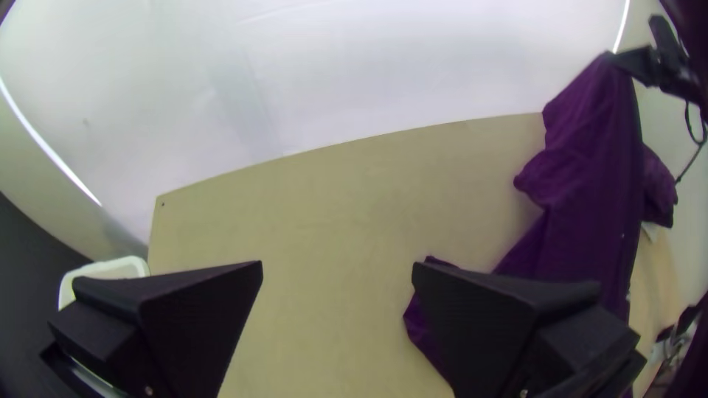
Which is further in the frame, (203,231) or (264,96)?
(264,96)

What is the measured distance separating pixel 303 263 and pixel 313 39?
360 mm

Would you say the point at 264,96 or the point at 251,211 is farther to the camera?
the point at 264,96

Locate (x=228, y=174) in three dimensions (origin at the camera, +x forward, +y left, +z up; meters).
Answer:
(0.415, 0.189, 0.052)

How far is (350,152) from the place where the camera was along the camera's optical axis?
0.409 meters

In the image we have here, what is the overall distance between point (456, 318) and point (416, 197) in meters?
0.297

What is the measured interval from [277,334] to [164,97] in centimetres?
45.3

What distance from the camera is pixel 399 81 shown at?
1.545 ft

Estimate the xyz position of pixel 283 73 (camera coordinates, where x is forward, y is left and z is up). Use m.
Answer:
(0.409, 0.095, 0.235)

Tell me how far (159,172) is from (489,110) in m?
0.868

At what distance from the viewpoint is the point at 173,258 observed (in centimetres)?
34.0

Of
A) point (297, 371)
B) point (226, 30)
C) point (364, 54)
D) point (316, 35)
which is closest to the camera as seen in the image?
point (297, 371)

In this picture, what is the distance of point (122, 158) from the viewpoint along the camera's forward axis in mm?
439

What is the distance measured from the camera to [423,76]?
46.6 centimetres

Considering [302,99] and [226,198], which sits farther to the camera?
[302,99]

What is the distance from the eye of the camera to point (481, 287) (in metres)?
0.061

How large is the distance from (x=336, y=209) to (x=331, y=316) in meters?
0.147

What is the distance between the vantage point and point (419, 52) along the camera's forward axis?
1.372 feet

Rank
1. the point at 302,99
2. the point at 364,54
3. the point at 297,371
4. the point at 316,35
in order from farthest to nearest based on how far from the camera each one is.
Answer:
the point at 302,99 → the point at 364,54 → the point at 316,35 → the point at 297,371

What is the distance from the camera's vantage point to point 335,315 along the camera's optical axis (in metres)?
0.282

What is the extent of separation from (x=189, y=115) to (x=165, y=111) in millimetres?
55

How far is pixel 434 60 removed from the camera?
17.20 inches

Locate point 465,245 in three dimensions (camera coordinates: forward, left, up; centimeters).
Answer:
(30.8, -17.4, -5.6)
